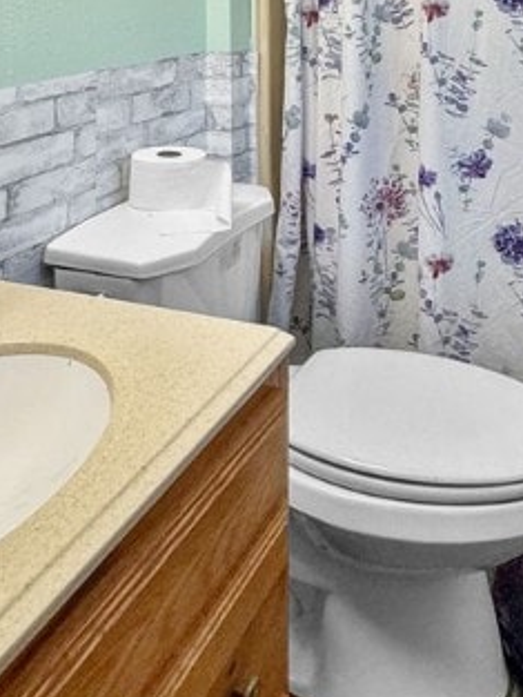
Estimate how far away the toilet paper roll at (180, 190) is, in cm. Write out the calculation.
Endpoints: (128, 186), (233, 186)
Real size ≈ 17.4 cm
Size in the image = 233 − 128 = 105 px
Focal length ≈ 940 px
Distance from the camera = focal length × real size ÷ size in the image = 940 × 17.4 ÷ 105 = 155.8 cm
